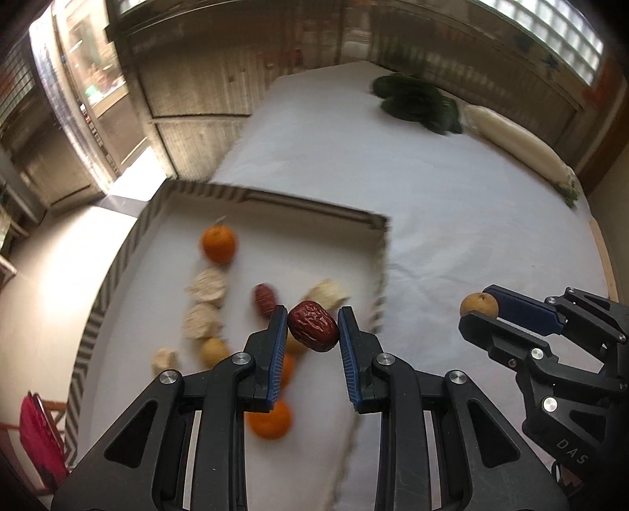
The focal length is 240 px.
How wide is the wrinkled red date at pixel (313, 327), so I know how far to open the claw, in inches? Close to 1.1 in.
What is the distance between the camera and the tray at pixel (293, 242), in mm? 213 mm or so.
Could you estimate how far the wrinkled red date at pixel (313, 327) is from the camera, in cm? I'd say 11.1 cm.
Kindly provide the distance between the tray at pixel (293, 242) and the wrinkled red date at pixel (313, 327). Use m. About 0.113 m apart.
